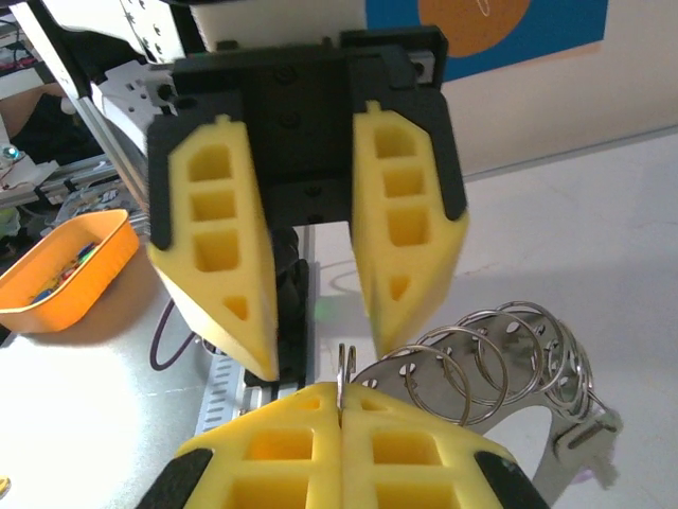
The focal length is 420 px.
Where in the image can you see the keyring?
(342, 367)

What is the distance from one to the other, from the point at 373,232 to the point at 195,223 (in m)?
0.042

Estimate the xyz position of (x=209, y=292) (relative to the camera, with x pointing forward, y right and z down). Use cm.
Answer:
(9.3, -2.8, 0.8)

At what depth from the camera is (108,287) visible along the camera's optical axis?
26.82 inches

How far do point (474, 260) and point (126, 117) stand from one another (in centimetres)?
41.9

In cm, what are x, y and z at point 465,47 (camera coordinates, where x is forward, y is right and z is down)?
(62.8, 19.6, -31.5)

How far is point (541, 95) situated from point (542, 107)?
0.021 m

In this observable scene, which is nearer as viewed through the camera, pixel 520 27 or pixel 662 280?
pixel 662 280

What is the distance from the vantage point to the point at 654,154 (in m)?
0.595

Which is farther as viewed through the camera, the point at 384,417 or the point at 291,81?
the point at 291,81

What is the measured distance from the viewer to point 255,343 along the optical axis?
0.090 meters

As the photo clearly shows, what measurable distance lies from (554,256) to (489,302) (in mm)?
106

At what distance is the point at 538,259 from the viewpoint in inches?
19.49

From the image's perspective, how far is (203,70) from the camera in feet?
0.380

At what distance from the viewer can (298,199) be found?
0.504 ft

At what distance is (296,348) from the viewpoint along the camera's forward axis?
47.1cm

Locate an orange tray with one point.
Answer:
[64, 270]

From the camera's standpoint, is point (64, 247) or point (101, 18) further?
point (64, 247)

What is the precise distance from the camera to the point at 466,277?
502 millimetres
